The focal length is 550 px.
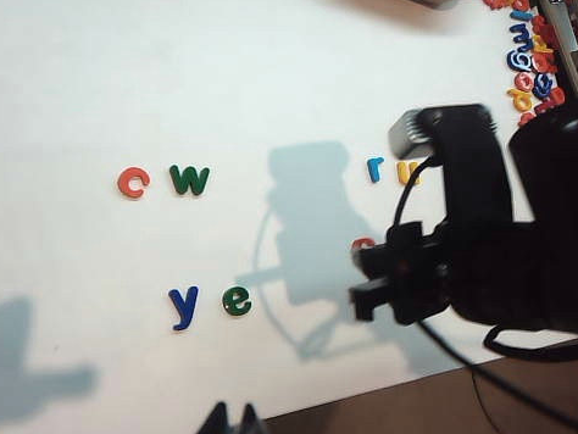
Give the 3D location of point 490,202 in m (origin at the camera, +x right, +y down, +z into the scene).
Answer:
(0.118, -0.008, 0.323)

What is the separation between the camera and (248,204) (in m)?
0.479

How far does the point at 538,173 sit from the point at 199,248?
0.288 m

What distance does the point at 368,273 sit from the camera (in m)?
0.379

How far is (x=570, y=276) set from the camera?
0.825 ft

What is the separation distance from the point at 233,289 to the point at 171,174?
108mm

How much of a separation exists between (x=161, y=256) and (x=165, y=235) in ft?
0.056

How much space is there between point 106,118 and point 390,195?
0.897 ft

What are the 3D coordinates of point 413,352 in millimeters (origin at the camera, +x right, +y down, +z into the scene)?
(117, 127, 523)

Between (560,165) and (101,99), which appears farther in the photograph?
(101,99)

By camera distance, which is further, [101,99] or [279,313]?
[279,313]

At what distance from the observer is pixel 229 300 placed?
0.456 meters

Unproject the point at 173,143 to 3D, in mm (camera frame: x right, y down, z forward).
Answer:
(-96, -62, 461)

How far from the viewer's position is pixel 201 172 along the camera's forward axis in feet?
1.522

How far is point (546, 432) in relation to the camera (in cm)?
155.3

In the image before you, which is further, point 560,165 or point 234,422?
point 234,422

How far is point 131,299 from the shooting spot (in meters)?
0.425

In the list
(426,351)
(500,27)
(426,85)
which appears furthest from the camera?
(500,27)

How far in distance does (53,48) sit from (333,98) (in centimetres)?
25.2

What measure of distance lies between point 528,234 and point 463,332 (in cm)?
28.7

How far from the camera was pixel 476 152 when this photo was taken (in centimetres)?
32.3

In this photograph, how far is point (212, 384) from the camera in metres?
0.439

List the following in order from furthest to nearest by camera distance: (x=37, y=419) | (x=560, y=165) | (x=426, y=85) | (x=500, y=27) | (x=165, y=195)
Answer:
(x=500, y=27)
(x=426, y=85)
(x=165, y=195)
(x=37, y=419)
(x=560, y=165)
